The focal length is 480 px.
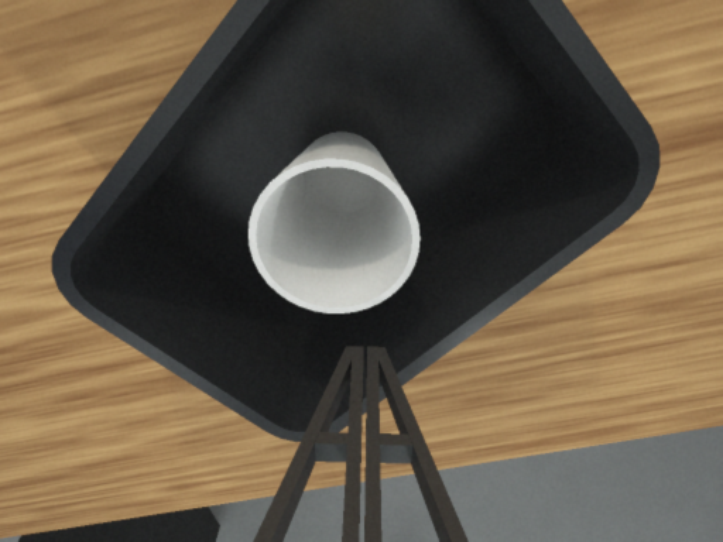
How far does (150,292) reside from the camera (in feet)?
0.790

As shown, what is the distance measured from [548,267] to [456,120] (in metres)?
0.098

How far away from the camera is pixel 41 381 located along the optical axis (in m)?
0.348

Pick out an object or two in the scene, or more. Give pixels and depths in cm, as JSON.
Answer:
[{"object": "cup", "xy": [335, 227], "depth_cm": 26.1}, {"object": "bin", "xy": [451, 127], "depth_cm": 25.5}]

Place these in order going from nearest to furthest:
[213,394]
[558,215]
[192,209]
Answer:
1. [558,215]
2. [213,394]
3. [192,209]

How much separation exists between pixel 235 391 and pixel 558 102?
216 millimetres

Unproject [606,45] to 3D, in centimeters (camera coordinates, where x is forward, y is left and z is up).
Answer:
(23.8, -12.2, 11.2)

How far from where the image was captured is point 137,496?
1.350ft

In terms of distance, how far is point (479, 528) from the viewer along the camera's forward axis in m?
1.738

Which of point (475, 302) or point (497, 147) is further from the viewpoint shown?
point (497, 147)

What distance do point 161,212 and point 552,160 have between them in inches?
8.60

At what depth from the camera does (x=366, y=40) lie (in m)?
0.234

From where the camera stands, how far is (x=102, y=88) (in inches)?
9.78

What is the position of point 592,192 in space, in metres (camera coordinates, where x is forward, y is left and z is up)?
(0.205, -0.099, 0.033)

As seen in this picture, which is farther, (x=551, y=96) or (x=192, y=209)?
(x=192, y=209)

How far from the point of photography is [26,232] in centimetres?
28.9

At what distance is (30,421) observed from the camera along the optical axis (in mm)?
368

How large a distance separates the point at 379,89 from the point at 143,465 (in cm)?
34.6
